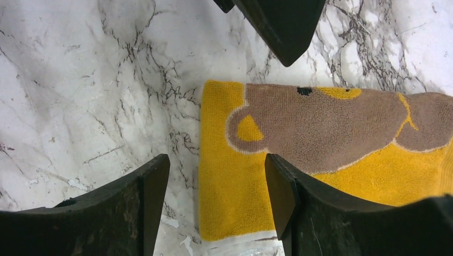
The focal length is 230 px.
- By how much, and which way, is the mustard-yellow terry towel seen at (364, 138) off to the side of the gripper in cm? Tell me briefly.
- From here, 11.9 centimeters right.
- How far should the end effector advance along its axis to be level with the mustard-yellow terry towel in cm? Tell me briefly.
- 3.2 centimeters.
